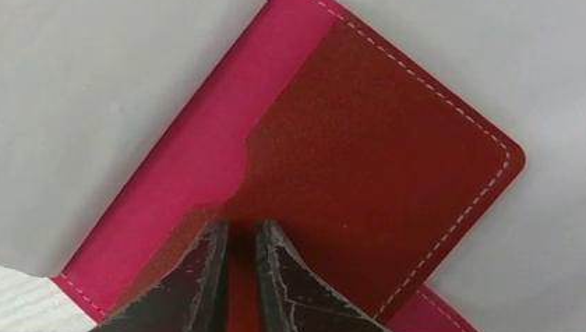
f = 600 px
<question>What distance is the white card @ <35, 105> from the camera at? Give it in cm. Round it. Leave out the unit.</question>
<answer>14</answer>
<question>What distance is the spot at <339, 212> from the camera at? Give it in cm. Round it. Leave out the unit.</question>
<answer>16</answer>
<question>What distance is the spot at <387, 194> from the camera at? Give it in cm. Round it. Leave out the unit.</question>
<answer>15</answer>
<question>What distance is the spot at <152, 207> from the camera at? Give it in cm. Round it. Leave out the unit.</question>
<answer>16</answer>
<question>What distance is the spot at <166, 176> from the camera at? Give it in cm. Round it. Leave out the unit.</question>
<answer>15</answer>
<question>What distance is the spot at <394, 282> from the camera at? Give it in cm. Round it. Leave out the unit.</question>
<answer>16</answer>
